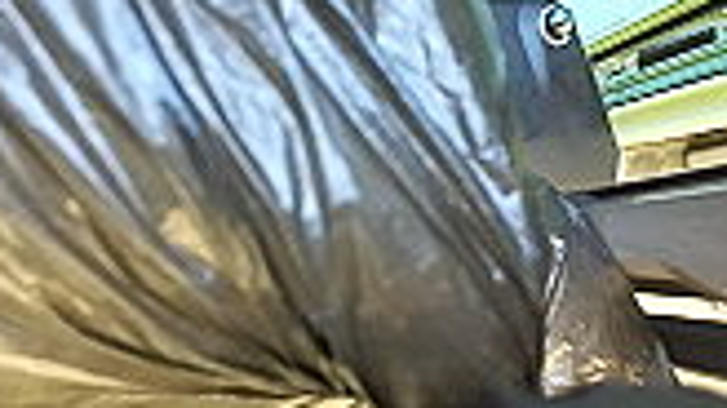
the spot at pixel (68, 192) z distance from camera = 3 in.
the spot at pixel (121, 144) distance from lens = 3 in.
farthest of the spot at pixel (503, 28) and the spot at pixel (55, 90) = The spot at pixel (503, 28).
